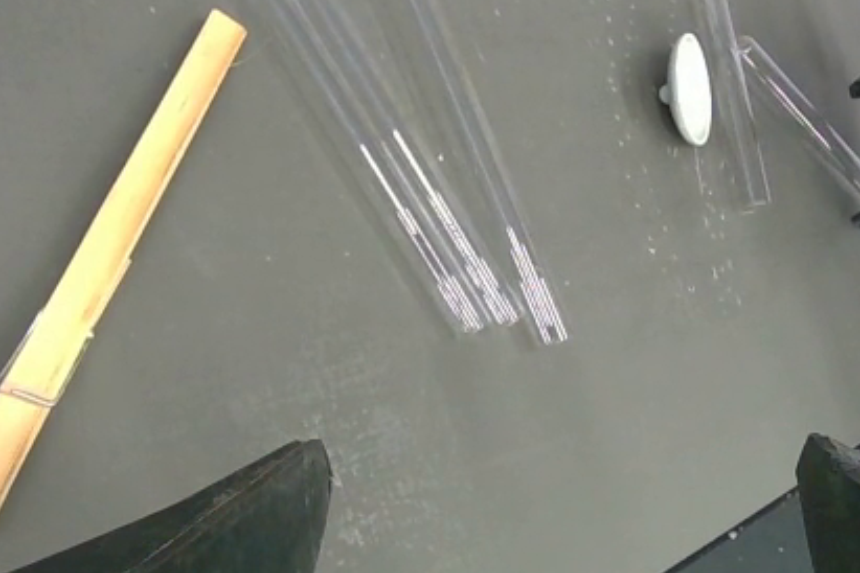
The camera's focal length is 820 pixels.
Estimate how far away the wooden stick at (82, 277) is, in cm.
22.0
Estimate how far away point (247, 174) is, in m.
0.27
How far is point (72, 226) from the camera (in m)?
0.24
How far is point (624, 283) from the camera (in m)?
0.37
